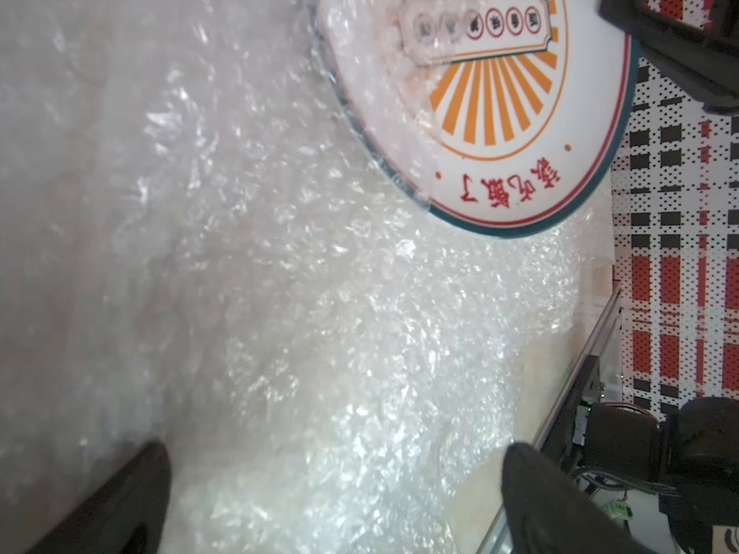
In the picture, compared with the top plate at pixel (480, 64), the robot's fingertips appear lower.
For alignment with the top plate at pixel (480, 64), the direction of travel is right.
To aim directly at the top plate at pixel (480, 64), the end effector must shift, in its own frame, up.
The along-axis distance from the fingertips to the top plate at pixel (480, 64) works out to 12.9 centimeters.
